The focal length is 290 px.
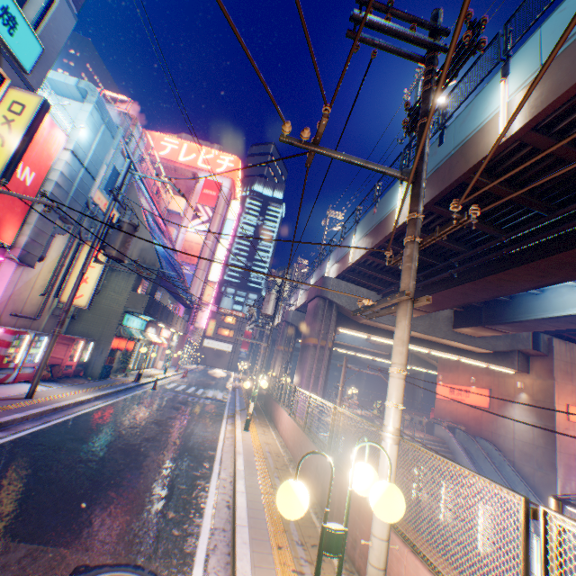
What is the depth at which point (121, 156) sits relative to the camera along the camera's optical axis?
16484 mm

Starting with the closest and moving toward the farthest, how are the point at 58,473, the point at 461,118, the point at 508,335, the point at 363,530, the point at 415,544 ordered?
the point at 415,544, the point at 363,530, the point at 58,473, the point at 461,118, the point at 508,335

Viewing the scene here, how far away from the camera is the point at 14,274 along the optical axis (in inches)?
446

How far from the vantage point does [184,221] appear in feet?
138

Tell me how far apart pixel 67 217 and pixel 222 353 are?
53.3m

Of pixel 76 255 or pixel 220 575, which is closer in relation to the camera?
pixel 220 575

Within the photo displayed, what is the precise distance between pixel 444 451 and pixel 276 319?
31.3 m

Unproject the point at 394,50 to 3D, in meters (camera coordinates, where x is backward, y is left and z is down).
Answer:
(-5.37, -1.99, -4.42)

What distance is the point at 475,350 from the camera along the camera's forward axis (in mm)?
21031

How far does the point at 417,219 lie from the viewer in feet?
14.2

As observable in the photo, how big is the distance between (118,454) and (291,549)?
17.3 ft

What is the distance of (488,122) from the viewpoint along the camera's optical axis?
7.90m

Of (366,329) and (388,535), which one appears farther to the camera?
(366,329)

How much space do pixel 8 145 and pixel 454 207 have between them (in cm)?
1002

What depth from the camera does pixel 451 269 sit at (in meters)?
12.7

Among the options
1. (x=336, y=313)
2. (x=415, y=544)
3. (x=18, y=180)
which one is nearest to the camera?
(x=415, y=544)

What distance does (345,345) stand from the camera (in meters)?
34.3

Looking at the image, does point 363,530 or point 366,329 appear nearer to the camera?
point 363,530

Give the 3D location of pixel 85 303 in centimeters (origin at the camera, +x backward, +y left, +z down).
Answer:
(-1405, 985, 77)

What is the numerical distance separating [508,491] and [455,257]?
11690 millimetres

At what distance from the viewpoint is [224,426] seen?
43.1 ft

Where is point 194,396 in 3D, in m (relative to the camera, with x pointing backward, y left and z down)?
(-19.34, 6.26, 7.28)

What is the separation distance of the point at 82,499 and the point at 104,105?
15.5 m
